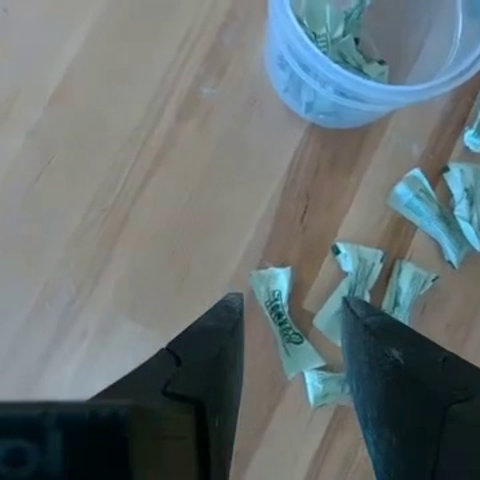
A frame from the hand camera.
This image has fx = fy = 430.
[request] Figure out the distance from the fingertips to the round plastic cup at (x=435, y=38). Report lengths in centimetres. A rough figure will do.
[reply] Distance is 24 centimetres.
